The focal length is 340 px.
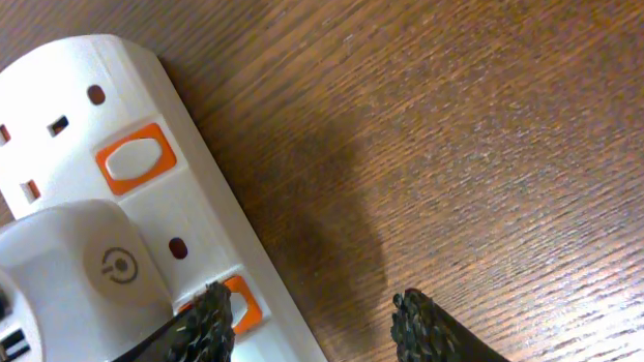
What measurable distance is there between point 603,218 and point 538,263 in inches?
0.84

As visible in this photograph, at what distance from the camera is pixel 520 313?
103 millimetres

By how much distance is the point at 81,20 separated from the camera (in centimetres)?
13.7

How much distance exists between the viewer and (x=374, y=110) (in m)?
0.110

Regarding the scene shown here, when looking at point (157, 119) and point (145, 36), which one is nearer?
point (157, 119)

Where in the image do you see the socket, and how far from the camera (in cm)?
(199,203), 10.3 cm

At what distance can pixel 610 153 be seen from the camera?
0.095m

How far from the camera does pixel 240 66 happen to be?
0.120 metres

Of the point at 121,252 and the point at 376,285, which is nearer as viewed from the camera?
the point at 121,252

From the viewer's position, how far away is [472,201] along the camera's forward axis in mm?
104

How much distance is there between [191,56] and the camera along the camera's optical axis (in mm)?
125

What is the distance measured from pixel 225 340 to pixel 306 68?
0.088 m

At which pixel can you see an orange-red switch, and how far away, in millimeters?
[246, 306], 100 millimeters

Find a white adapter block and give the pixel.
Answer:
[79, 268]

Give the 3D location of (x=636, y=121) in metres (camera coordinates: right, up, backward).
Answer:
(0.087, 0.017, -0.093)

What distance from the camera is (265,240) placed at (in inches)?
4.77

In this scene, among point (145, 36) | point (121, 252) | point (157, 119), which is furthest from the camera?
point (145, 36)

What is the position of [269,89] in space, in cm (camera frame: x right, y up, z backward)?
(-1.8, 3.2, -11.8)

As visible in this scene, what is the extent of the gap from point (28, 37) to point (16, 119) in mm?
58
